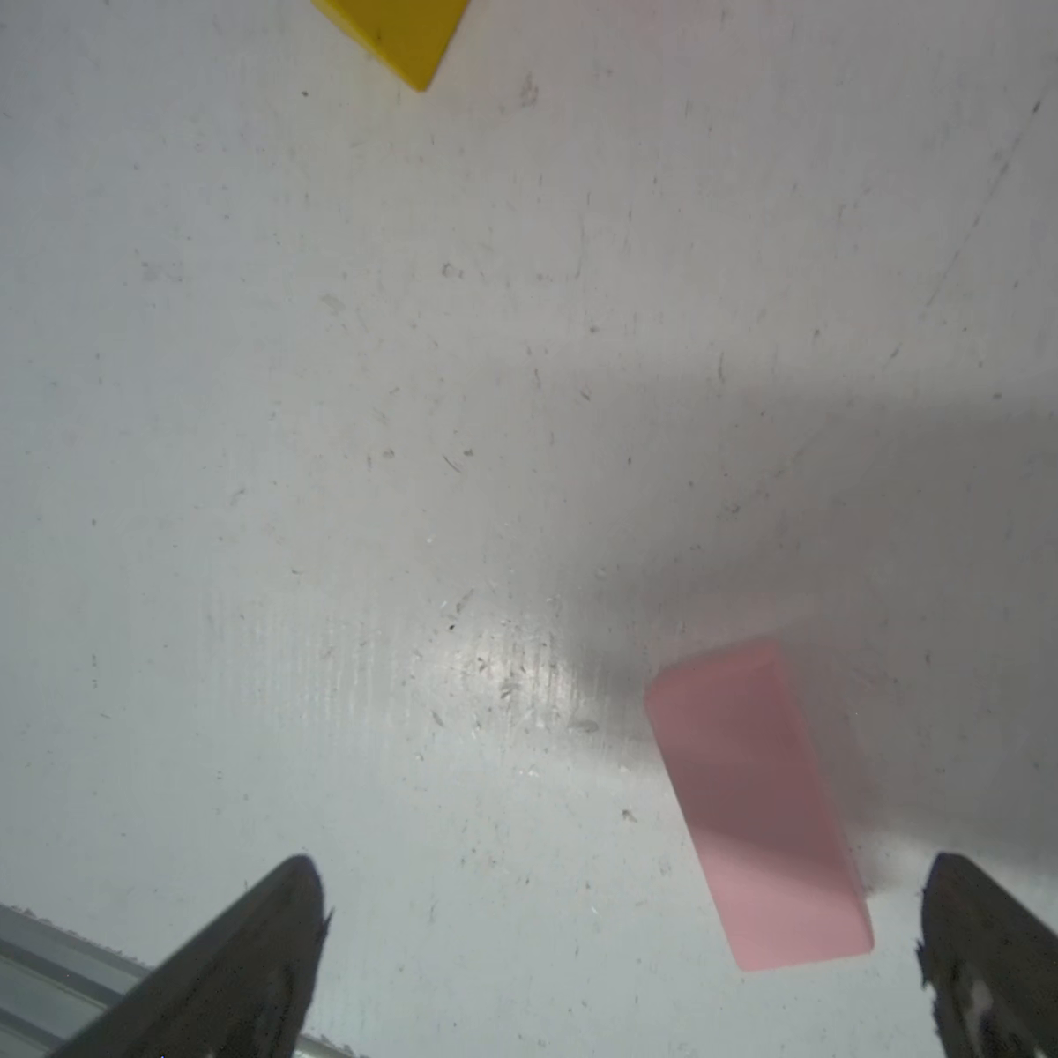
<question>Can you estimate how wide the loose pink slab actually is, in cm? Round it. Don't use digits.</question>
<answer>three centimetres</answer>
<question>From the camera, how far is the loose pink slab, in cm? Round it. Don't use digits.</question>
<answer>twelve centimetres</answer>
